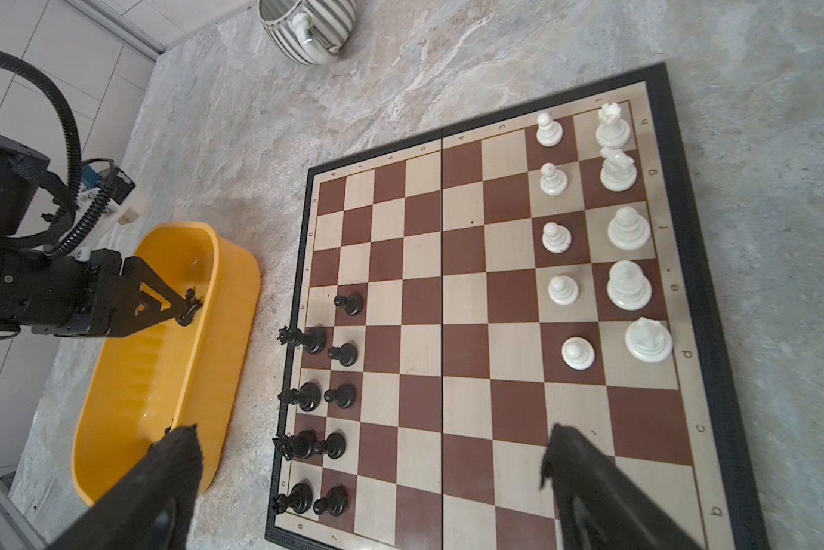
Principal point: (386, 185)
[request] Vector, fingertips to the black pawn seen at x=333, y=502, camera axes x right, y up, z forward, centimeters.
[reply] (-2.3, -12.6, 17.7)
